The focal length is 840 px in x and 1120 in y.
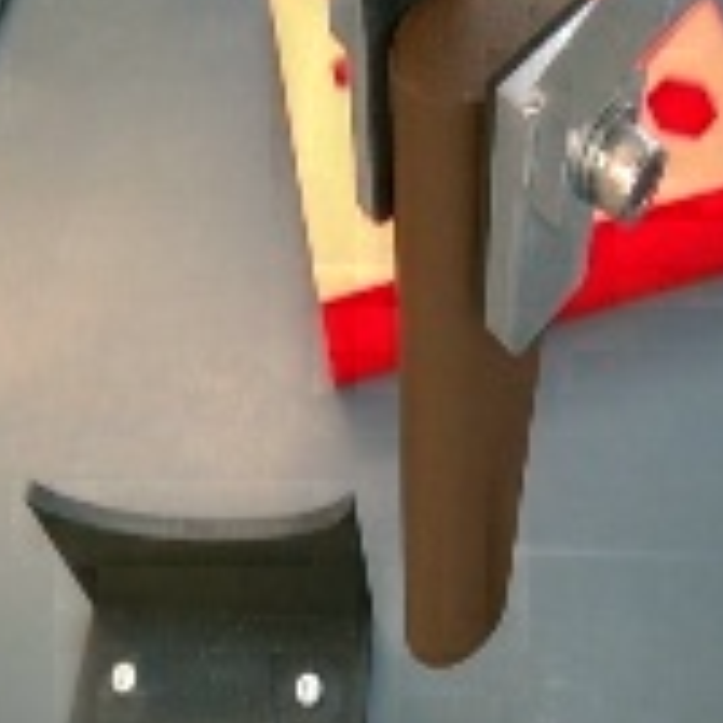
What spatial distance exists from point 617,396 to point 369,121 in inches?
11.06

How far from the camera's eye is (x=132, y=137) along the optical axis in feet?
1.67

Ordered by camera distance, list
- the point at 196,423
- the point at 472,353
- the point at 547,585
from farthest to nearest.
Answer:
the point at 196,423 → the point at 547,585 → the point at 472,353

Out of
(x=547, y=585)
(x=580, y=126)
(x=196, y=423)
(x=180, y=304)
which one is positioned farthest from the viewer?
(x=180, y=304)

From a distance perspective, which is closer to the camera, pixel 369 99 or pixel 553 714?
pixel 369 99

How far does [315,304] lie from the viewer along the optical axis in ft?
1.43

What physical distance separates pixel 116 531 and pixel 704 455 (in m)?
0.25

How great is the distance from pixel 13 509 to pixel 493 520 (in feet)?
0.91

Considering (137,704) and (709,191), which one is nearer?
(137,704)

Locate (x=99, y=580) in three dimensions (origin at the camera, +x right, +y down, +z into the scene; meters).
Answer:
(-0.105, 0.066, 0.346)

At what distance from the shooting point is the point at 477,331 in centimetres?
15.7

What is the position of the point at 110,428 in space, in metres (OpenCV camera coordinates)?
(-0.120, 0.025, 0.415)

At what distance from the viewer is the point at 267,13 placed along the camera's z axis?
0.55m

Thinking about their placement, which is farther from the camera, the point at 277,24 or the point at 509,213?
the point at 277,24

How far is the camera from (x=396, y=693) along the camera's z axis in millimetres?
339

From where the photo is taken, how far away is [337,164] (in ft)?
1.34

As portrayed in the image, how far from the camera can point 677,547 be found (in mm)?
353

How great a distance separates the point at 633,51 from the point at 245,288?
359 mm

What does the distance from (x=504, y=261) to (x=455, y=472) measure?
0.06 m

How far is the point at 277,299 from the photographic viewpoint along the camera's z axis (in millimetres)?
440

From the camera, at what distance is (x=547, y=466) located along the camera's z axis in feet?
1.24

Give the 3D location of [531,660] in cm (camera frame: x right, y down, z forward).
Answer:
(7.0, 9.2, 33.8)
